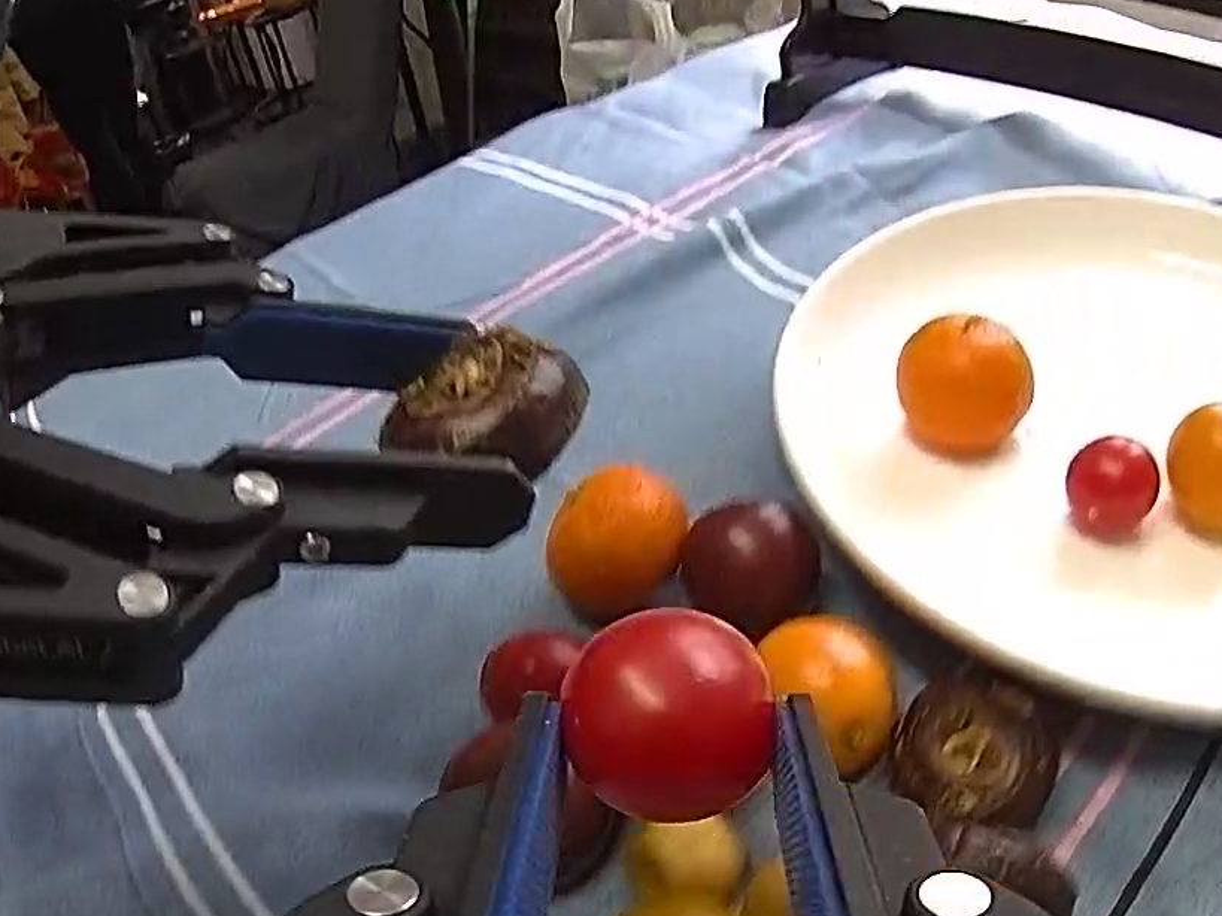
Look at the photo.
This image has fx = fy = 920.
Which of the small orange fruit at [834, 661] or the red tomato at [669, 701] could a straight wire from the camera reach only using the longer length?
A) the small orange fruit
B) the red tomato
A
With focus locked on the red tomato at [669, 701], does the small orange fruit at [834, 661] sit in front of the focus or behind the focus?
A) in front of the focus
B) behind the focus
B
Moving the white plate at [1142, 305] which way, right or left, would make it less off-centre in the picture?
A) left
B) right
A
